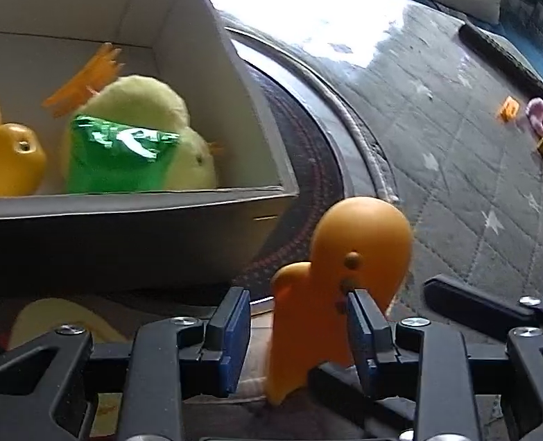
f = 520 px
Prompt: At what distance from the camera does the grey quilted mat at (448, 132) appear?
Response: Maybe 46.1 cm.

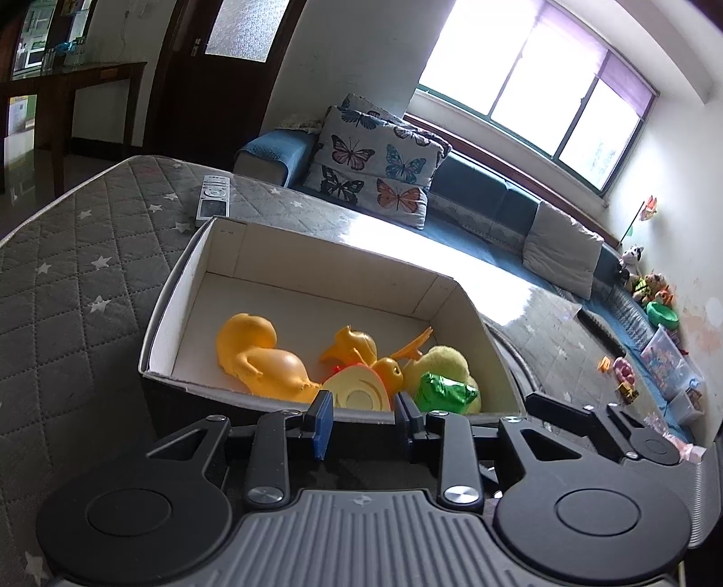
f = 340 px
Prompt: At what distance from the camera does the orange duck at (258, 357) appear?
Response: Maybe 22.1 cm.

